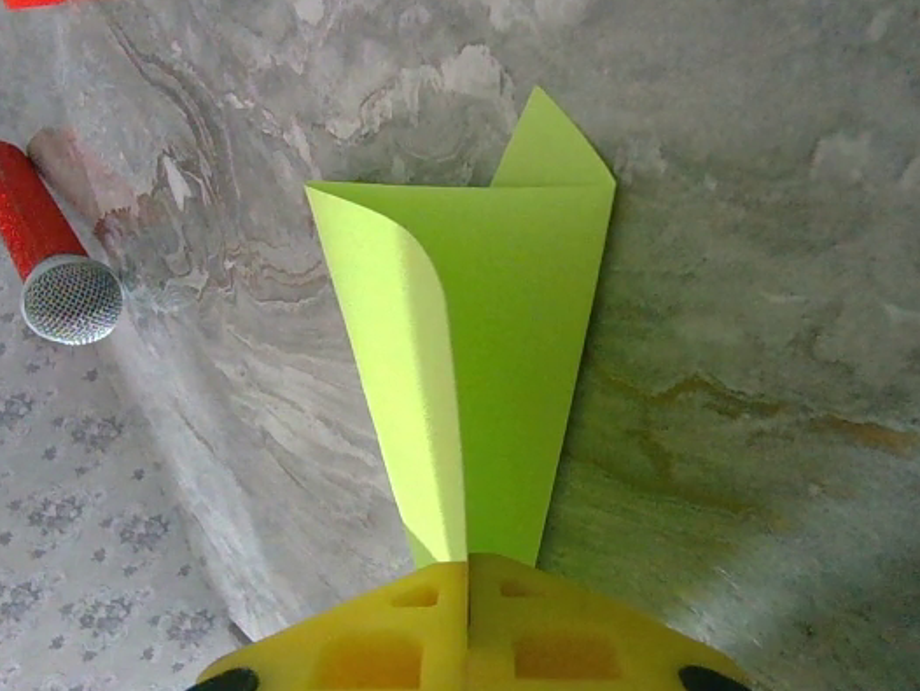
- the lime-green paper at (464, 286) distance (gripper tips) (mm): 42
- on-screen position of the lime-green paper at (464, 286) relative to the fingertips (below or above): above
